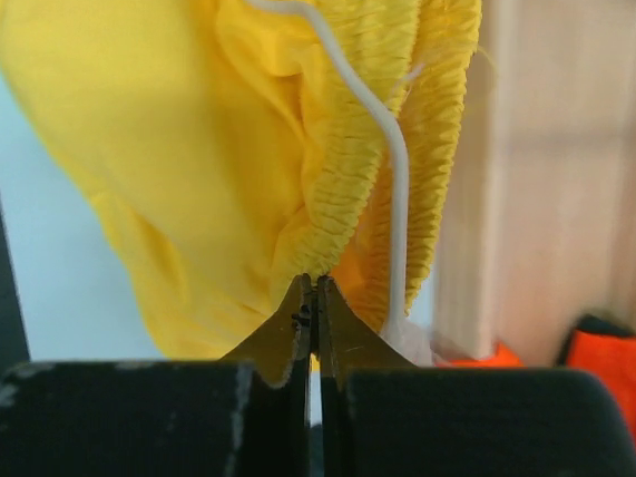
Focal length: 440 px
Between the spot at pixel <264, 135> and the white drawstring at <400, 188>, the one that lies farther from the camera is the spot at pixel <264, 135>.
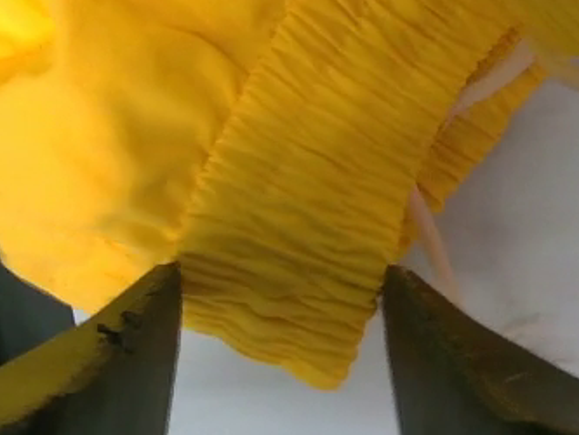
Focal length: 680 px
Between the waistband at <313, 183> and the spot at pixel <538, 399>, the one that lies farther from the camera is the waistband at <313, 183>.
